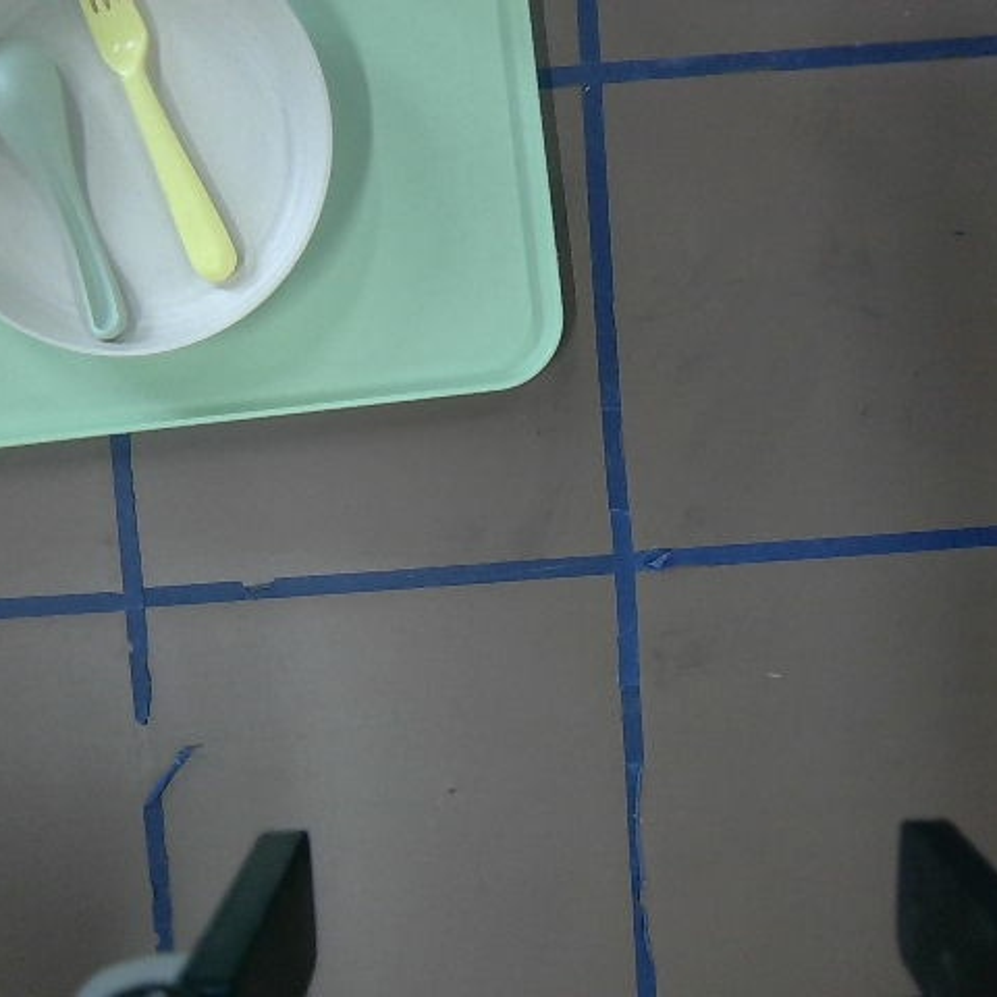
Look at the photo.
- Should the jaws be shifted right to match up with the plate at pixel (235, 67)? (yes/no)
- No
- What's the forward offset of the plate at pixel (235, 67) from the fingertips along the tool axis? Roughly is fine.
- Around 33 centimetres
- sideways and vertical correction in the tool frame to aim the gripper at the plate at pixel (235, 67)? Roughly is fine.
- 16 centimetres left / 23 centimetres up
